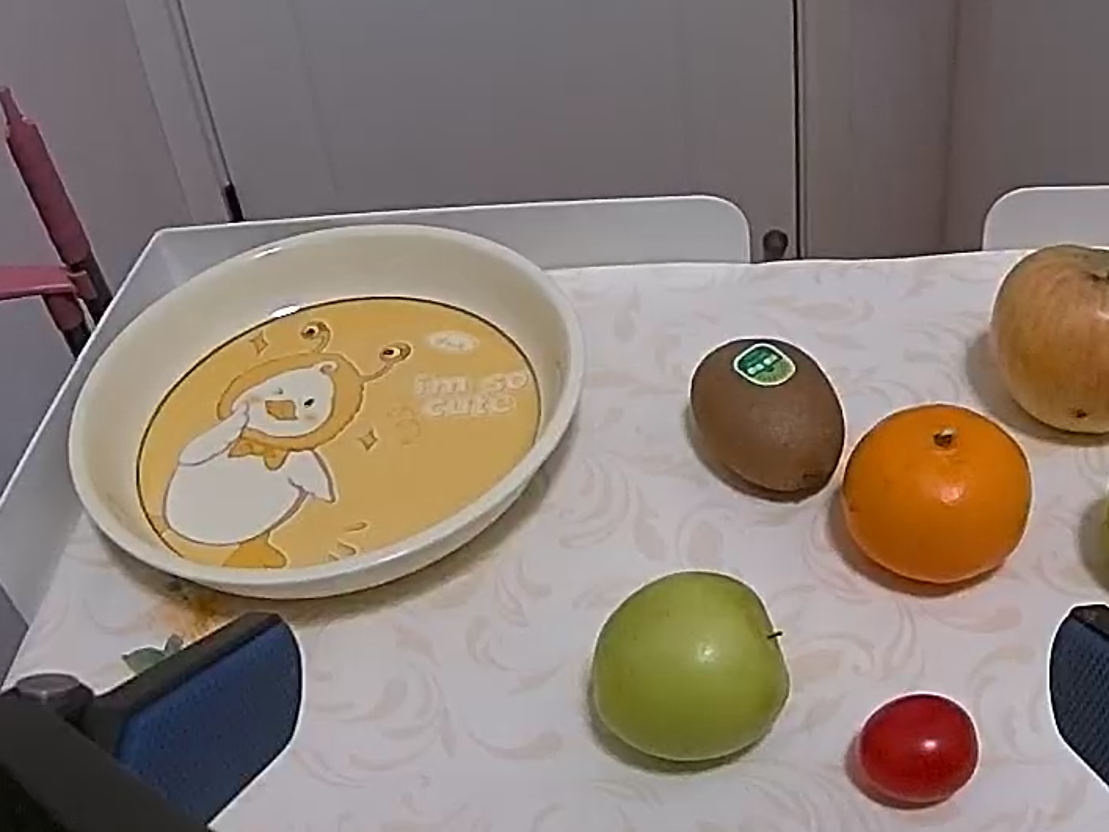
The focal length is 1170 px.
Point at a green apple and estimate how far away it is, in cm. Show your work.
Pixel: (689, 666)
Edge pixels: (590, 671), (788, 671)
Apparent size = 788 - 590 = 198 px
True size: about 5.5 cm
Depth = focal length * true size / apparent size = 1170 * 5.5 / 198 = 32.5 cm
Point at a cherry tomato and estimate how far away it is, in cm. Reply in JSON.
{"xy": [916, 744], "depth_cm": 30.5}
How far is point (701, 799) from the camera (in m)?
0.321
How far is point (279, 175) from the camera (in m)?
1.494
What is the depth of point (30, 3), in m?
1.094
